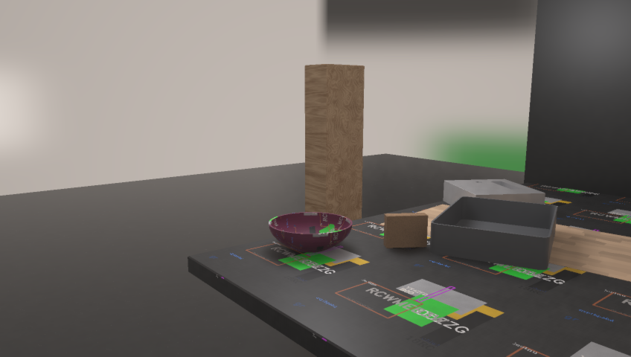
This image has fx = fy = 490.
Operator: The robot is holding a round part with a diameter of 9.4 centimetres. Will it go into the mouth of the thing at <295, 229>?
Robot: Yep
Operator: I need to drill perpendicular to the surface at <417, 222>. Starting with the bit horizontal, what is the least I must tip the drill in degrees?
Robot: 0 deg
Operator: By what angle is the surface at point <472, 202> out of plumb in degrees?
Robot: 0 deg
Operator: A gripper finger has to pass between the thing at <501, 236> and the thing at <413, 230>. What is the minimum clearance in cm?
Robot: 1.1 centimetres
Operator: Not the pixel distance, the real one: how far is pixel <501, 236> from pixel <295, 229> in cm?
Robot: 35.9 centimetres
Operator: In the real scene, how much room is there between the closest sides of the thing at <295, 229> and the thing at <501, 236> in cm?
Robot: 13.4 centimetres
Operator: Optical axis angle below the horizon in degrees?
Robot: 10 deg
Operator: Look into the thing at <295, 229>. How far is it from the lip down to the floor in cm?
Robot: 4.1 centimetres
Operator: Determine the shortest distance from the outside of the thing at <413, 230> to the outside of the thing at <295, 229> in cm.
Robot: 5.8 centimetres
